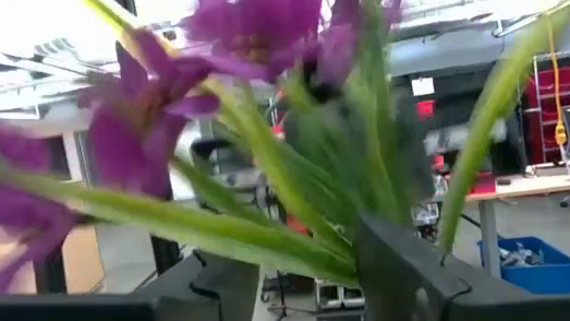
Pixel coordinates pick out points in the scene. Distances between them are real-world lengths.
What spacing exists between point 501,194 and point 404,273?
7.729 ft

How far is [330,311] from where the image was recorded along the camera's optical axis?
2262 mm

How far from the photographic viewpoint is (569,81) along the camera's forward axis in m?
3.904

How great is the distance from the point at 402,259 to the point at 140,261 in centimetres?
429.9

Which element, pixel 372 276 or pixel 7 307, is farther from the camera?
pixel 372 276

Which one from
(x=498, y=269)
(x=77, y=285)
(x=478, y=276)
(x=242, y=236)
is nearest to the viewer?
(x=478, y=276)

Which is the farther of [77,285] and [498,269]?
[77,285]

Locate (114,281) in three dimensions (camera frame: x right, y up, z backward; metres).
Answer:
(-1.694, -1.199, -3.406)

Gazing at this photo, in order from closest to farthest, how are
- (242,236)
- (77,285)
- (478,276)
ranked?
(478,276), (242,236), (77,285)

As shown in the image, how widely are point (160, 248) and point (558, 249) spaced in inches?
115.03

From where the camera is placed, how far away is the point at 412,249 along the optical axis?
7.5cm

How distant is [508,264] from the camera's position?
8.280 feet

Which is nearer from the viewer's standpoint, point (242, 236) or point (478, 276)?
point (478, 276)

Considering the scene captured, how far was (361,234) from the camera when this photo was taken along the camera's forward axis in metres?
0.095

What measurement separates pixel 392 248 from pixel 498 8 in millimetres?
5168

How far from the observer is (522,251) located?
2.654 metres

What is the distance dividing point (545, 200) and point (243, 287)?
4.786m

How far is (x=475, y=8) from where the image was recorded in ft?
13.964

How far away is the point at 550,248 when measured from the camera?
2539 millimetres

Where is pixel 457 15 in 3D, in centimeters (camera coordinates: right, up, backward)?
(207.5, 174.5, -431.7)

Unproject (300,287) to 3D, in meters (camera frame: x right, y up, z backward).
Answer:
(0.115, -0.978, -2.705)

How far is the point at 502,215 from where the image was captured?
11.936ft
